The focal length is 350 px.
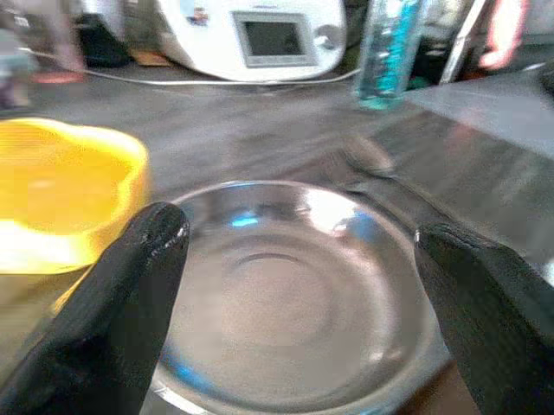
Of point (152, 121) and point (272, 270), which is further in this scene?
point (152, 121)

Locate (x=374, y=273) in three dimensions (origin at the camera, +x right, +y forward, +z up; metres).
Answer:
(0.059, 0.220, -0.042)

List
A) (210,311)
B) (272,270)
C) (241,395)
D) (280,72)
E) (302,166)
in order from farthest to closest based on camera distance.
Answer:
(280,72), (302,166), (272,270), (210,311), (241,395)

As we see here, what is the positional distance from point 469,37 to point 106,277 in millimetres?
771

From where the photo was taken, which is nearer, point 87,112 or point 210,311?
point 210,311

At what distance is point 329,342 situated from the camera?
0.186m

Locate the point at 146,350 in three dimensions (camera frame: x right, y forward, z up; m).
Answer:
(-0.028, 0.073, -0.030)

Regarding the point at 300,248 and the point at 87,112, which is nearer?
the point at 300,248

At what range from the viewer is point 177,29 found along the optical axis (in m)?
0.460

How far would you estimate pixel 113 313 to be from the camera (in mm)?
58

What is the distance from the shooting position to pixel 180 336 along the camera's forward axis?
17.3 cm

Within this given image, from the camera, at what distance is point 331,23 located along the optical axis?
1.845 feet

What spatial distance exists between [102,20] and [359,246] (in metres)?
0.533

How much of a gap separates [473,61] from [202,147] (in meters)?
0.595

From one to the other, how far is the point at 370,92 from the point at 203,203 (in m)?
0.355

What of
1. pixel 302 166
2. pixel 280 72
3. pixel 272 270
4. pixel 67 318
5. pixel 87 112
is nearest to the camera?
pixel 67 318

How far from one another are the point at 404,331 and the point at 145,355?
0.144 m

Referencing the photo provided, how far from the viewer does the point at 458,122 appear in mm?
498

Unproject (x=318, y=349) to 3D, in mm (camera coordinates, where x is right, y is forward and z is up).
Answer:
(20, 182, -74)

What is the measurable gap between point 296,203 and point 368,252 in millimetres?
59

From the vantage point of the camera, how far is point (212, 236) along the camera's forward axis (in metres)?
0.224

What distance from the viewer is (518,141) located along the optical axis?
458mm

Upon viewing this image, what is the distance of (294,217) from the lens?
0.812 feet
